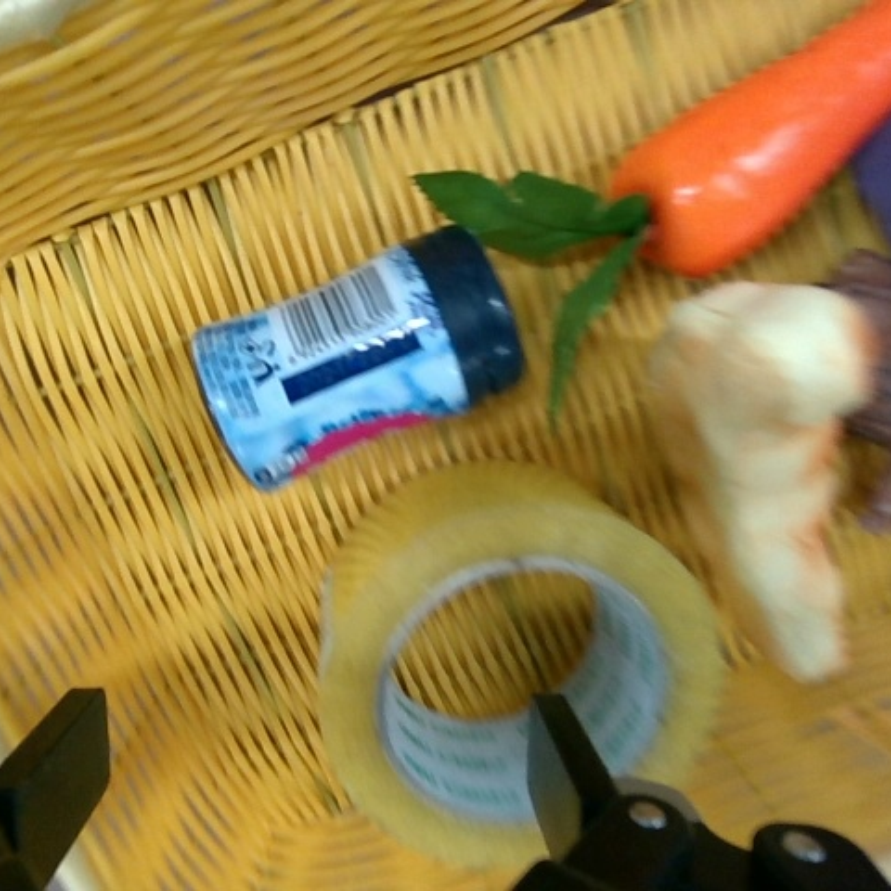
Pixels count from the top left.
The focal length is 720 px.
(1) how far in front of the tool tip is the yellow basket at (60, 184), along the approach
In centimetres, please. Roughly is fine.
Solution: Roughly 4 cm.
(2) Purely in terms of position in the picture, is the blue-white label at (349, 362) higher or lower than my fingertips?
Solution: The blue-white label at (349, 362) is higher in the picture.
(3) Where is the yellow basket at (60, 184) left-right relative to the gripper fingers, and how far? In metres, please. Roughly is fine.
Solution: 0.07 m left, roughly.
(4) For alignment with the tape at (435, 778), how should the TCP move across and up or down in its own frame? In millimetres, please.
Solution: You'd move 30 mm right and 43 mm down.
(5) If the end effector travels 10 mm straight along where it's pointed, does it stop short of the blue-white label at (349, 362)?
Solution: Yes.
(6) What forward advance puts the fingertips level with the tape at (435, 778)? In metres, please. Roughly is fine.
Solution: Something like 0.04 m.
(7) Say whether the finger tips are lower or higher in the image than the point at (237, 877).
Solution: The finger tips are higher in the image.
